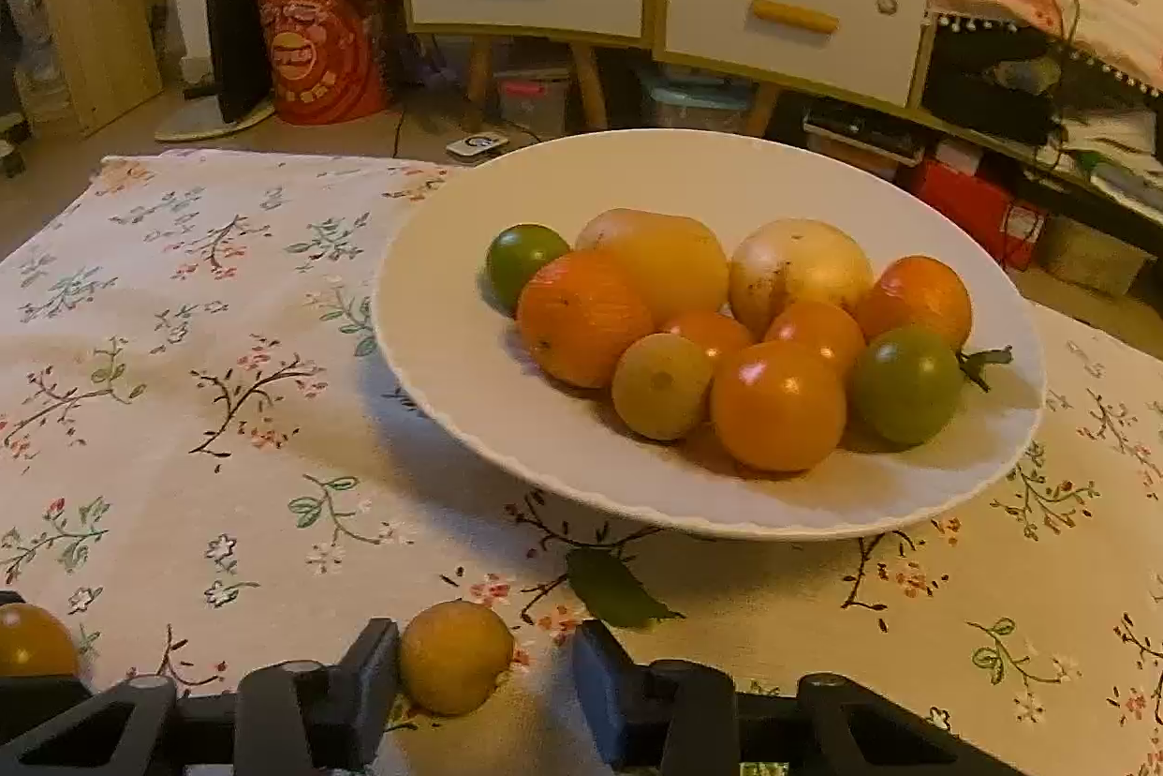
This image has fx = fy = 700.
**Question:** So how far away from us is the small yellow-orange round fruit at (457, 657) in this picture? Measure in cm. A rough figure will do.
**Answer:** 15 cm

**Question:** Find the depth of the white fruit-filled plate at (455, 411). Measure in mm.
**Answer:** 161 mm

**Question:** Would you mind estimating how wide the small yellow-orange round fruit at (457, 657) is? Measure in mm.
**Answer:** 24 mm

